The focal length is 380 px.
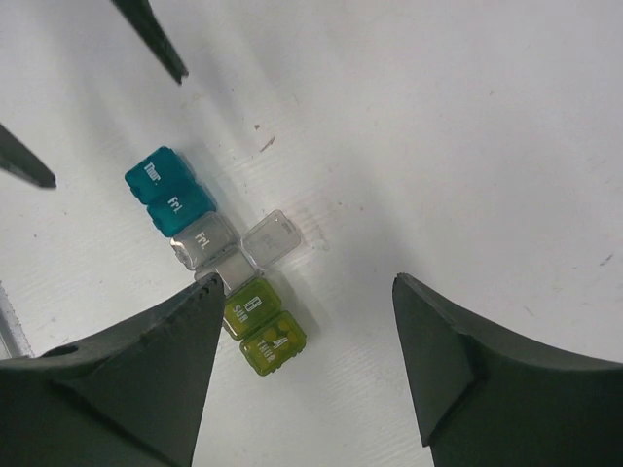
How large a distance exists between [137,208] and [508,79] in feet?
0.98

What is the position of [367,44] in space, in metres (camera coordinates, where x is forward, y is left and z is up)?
(0.290, -0.042, 0.148)

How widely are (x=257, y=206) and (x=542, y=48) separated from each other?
9.77 inches

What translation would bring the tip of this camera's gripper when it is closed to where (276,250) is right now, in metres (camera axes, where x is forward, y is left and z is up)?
(0.103, 0.022, 0.008)

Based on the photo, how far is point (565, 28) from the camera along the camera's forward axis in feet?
0.94

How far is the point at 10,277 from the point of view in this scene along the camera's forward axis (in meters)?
0.29

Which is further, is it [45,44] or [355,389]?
[45,44]

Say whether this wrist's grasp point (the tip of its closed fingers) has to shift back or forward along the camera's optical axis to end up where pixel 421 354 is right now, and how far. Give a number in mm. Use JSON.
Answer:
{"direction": "back", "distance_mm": 35}

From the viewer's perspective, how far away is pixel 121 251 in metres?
0.29

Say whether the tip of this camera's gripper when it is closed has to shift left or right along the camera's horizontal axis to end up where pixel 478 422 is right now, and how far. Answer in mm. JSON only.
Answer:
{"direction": "right", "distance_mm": 35}

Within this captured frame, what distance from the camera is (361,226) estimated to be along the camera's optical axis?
283 millimetres

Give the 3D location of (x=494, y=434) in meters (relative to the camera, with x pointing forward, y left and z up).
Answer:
(0.070, -0.034, -0.037)

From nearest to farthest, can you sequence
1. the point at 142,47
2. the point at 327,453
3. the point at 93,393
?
the point at 93,393
the point at 327,453
the point at 142,47

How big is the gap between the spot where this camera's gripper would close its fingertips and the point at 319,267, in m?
0.13

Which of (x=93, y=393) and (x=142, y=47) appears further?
(x=142, y=47)

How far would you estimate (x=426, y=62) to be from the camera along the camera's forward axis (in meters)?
0.29

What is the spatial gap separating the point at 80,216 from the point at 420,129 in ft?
0.88

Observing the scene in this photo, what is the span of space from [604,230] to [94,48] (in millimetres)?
414

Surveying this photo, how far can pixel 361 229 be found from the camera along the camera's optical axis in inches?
11.12

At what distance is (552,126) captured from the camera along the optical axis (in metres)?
0.28

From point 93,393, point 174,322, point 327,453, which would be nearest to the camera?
point 93,393

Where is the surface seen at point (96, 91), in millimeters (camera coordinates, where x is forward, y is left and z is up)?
(295, 170, 113)

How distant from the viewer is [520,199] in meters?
0.28

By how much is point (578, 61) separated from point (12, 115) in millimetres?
440

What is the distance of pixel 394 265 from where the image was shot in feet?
0.92

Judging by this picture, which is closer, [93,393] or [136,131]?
[93,393]

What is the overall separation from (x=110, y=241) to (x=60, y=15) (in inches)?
7.34
